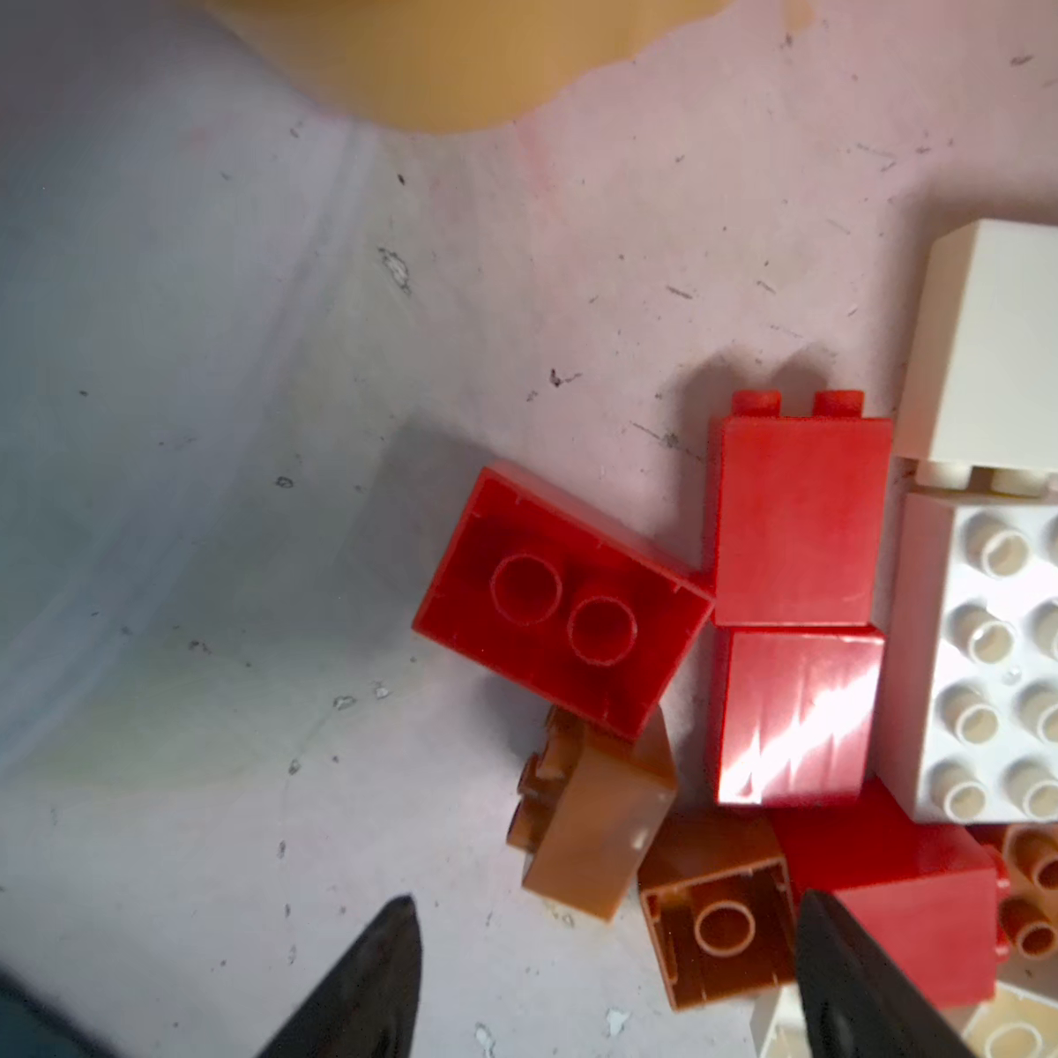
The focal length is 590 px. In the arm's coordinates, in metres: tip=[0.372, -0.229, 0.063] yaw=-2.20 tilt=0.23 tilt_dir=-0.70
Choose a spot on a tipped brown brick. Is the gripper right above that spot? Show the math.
Tipped brown brick: pixel (593, 823)
Going straight down, the gripper lands at: (608, 817)
Error right in the picture ≈ -0.003 m
Error up in the picture ≈ -0.001 m
Picture right, in the arm's axes = (cos(yaw), sin(yaw)) = (cos(-2.20), sin(-2.20)) = (-0.589, -0.808)
Picture up, in the arm's axes = (-sin(yaw), cos(yaw)) = (0.808, -0.589)
Move = error right * picture right + error up * picture up = -0.003 * (-0.589, -0.808) + (-0.001) * (0.808, -0.589) = (0.001, 0.003) m
Goal = tip + move = (0.372, -0.229) + (0.001, 0.003) = (0.373, -0.226) m
Distance to move = sqrt(0.001^2 + 0.003^2) = 0.003 m
Lined up (within 0.02 m)? 0.003 < 0.02, so yes
